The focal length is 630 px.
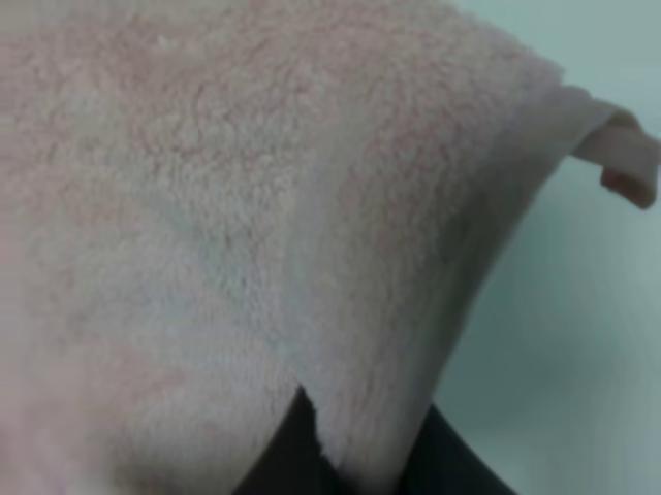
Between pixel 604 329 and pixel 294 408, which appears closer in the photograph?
pixel 294 408

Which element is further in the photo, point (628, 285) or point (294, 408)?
point (628, 285)

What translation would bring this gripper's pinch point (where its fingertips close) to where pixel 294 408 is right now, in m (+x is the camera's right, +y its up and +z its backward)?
(-0.009, 0.004, 0.019)

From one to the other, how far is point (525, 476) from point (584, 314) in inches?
3.39

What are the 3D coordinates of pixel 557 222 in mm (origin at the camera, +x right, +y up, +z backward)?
(103, 12, -291)

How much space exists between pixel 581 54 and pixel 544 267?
0.313 ft

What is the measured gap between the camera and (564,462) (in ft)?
1.051

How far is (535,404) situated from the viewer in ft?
1.006

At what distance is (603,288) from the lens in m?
0.309

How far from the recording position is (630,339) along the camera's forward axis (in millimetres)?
317

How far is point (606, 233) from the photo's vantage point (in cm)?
30.4

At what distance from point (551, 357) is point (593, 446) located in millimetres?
57

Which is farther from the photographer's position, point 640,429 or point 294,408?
point 640,429

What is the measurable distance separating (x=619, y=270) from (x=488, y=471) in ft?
0.834

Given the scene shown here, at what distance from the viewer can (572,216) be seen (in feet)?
0.963

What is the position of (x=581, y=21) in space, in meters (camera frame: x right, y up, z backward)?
(0.106, 0.097, -0.271)

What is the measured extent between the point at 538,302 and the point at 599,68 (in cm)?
10.8

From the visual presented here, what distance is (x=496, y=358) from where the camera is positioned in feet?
0.962

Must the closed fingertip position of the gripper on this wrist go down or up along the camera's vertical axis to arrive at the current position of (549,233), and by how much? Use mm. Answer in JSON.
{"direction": "up", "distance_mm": 37}

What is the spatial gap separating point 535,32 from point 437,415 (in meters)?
0.214

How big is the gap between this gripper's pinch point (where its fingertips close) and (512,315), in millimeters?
190

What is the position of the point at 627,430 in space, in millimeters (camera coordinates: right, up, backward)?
(149, -92, -322)

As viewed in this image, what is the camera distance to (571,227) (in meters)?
0.295

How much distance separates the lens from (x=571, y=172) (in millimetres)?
287
